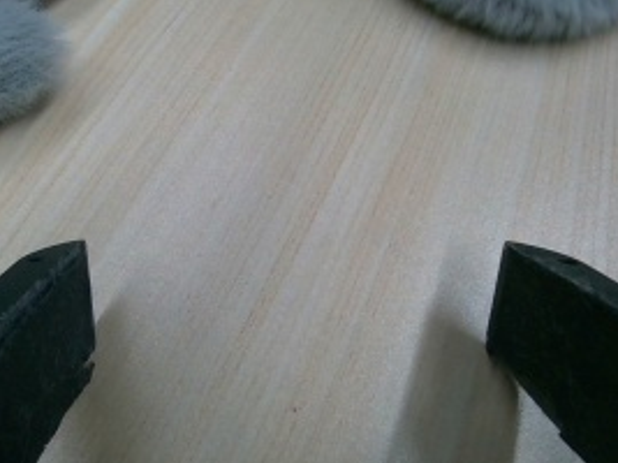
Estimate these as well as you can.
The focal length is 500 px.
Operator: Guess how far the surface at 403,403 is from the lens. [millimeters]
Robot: 101
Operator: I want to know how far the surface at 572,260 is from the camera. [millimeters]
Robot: 84
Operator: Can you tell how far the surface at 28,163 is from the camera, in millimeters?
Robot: 117
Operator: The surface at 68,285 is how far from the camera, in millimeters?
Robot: 76
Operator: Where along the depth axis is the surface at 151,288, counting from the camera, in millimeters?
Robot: 106
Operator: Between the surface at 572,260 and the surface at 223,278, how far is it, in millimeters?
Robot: 65
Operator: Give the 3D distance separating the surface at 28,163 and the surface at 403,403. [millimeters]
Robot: 103
